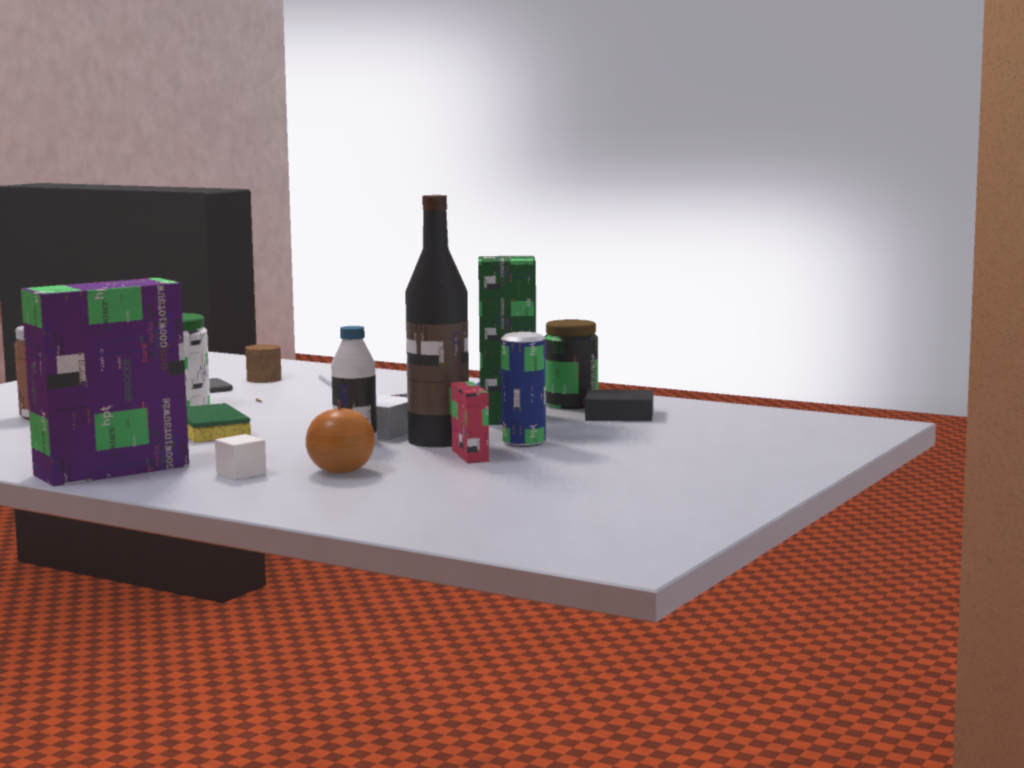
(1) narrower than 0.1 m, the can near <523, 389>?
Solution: yep
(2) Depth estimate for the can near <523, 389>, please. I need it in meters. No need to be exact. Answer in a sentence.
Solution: The photo places the can near <523, 389> at a depth of 1.9 m.
